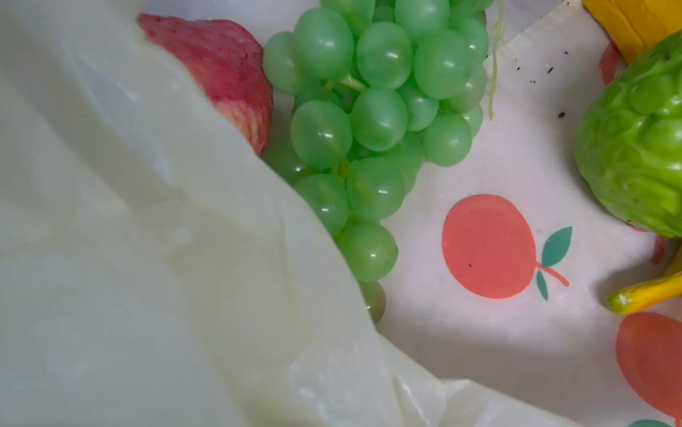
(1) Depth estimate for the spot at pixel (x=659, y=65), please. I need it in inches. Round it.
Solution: 4 inches.
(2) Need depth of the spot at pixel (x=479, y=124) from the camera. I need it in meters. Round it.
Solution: I'd say 0.15 meters.
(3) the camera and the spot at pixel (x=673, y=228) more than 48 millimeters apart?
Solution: Yes
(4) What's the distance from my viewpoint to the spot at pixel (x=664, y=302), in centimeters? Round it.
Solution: Close to 13 centimeters.
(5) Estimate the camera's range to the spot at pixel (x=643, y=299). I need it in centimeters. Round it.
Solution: That's 12 centimeters.
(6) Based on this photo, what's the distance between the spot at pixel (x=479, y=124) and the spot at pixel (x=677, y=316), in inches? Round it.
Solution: Estimated: 4 inches.
